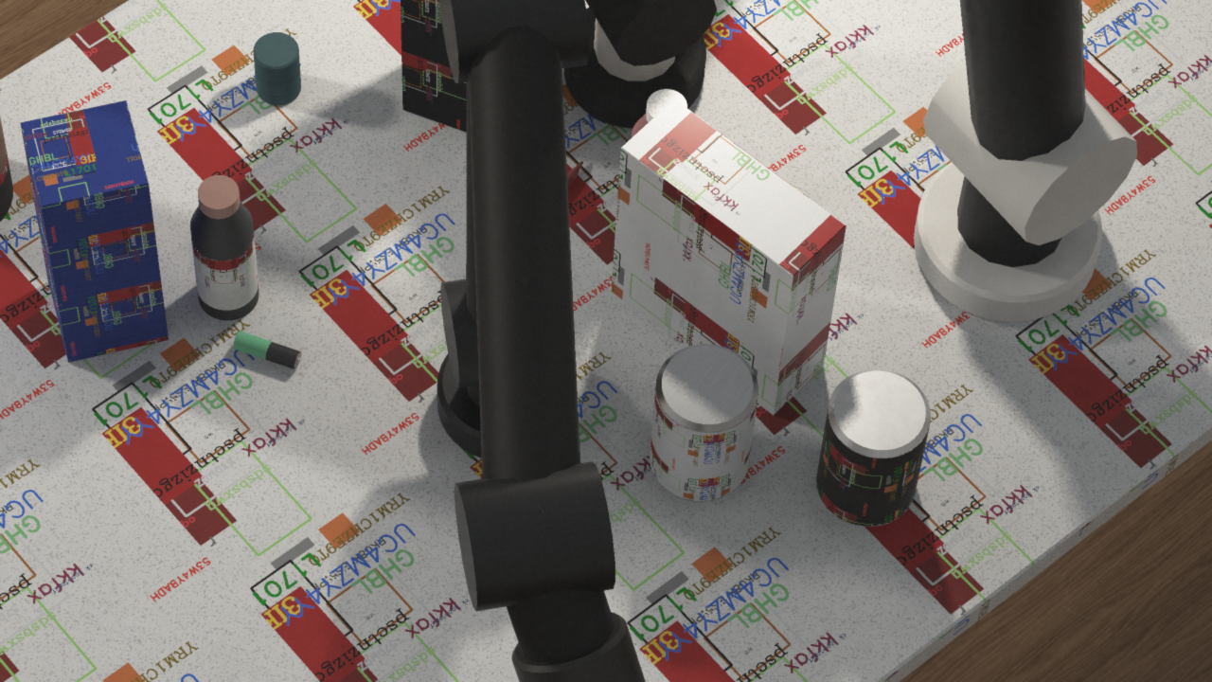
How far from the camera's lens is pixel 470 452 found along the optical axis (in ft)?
8.964

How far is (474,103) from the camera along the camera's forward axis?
230.5cm

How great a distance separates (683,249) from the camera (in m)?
2.689

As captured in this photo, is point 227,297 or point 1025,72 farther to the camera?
point 227,297

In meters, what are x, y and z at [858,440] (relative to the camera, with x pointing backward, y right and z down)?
(-2.628, 0.180, 0.071)

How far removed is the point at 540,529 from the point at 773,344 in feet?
1.829

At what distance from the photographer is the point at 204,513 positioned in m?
2.704

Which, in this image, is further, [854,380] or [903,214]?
[903,214]

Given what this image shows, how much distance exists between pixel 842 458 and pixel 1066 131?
0.936 ft

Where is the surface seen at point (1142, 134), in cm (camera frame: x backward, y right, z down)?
(-291.1, 42.4, -16.3)

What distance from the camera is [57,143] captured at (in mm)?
2616

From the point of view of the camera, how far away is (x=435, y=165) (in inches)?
113.10

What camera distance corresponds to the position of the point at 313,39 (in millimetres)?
2932

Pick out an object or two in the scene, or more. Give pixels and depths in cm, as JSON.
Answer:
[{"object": "cylinder", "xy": [276, 68], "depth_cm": 285.4}, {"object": "can", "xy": [703, 421], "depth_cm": 263.2}]

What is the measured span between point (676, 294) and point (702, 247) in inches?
3.35

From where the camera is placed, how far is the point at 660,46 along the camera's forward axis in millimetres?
2822

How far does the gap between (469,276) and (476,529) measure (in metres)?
0.454
